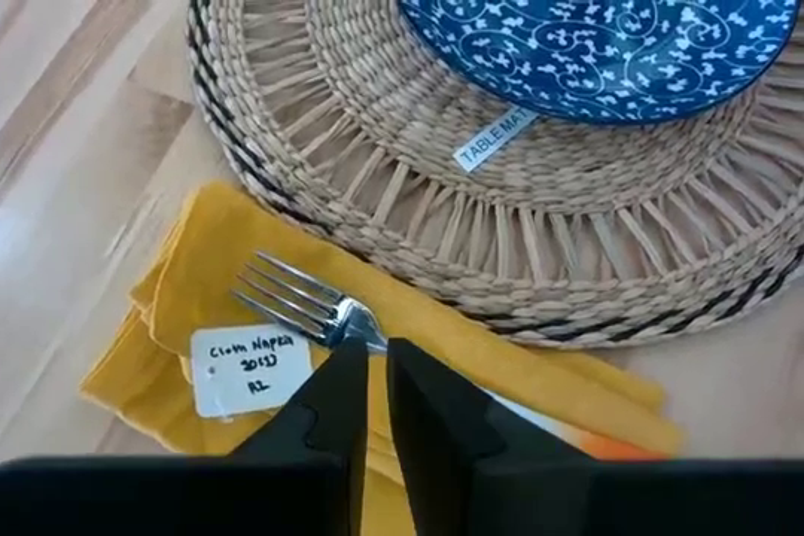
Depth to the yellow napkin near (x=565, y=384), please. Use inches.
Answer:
The z-distance from the camera to the yellow napkin near (x=565, y=384) is 7.9 inches.
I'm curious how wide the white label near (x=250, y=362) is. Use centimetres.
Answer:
The physical width of the white label near (x=250, y=362) comes out to 3.3 centimetres.
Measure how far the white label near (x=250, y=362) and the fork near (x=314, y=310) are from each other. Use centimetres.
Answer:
The distance of the white label near (x=250, y=362) from the fork near (x=314, y=310) is about 3.4 centimetres.
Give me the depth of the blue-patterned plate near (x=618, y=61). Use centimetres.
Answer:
The z-distance from the camera to the blue-patterned plate near (x=618, y=61) is 24.2 centimetres.
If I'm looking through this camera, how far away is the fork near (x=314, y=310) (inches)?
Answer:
The camera is separated from the fork near (x=314, y=310) by 8.0 inches.
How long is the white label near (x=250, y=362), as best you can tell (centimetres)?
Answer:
The actual length of the white label near (x=250, y=362) is close to 4.7 centimetres.
